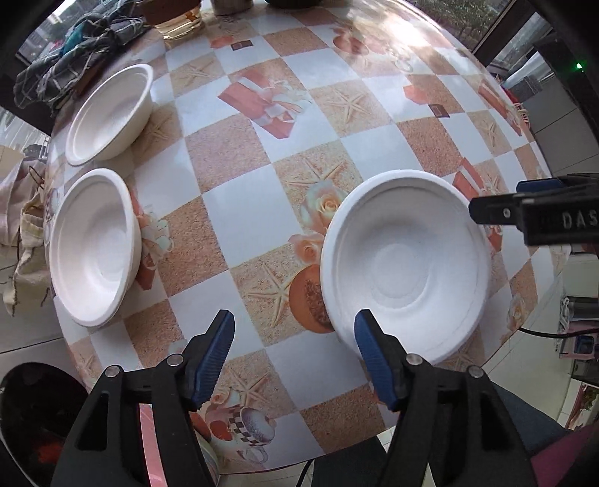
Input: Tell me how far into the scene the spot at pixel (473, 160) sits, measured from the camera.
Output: 17.7 cm
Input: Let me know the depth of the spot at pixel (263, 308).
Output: 16.8 cm
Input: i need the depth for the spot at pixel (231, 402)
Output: 16.2 cm
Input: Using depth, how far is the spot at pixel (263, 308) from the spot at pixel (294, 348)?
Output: 3.9 cm
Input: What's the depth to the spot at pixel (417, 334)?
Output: 15.8 cm
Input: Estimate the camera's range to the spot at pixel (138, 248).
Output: 16.7 cm
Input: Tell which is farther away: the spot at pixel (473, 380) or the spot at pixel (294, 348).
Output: The spot at pixel (294, 348)
